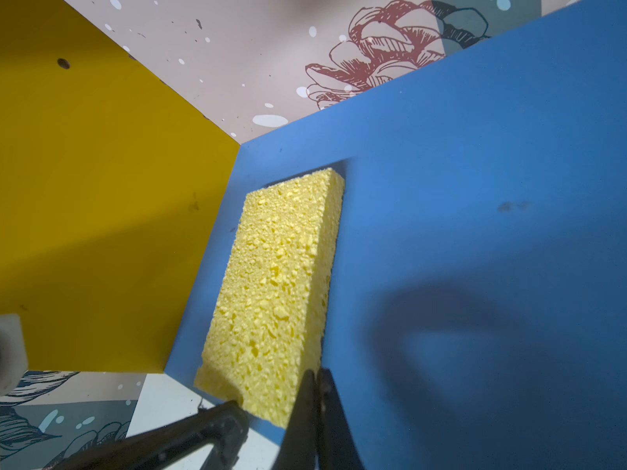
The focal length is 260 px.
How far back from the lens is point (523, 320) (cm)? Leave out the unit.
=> 8.6
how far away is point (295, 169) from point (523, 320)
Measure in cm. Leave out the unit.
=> 15.6
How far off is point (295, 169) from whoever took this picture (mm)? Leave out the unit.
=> 197
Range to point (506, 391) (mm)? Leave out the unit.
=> 82
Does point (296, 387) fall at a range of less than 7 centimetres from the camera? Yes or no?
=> no
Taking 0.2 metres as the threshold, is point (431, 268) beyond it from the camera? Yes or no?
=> no
